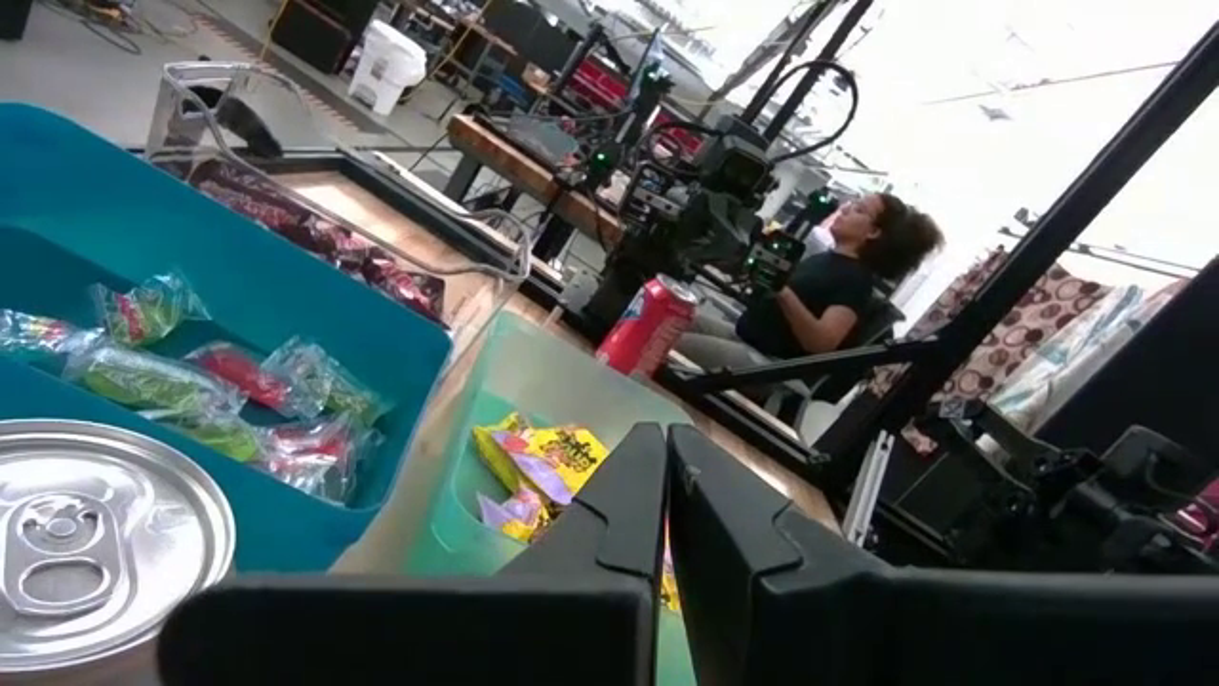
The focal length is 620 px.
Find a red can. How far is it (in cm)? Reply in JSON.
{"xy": [648, 326], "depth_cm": 64.9}
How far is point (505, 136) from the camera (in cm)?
182.9
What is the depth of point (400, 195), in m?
0.74
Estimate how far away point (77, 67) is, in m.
2.58
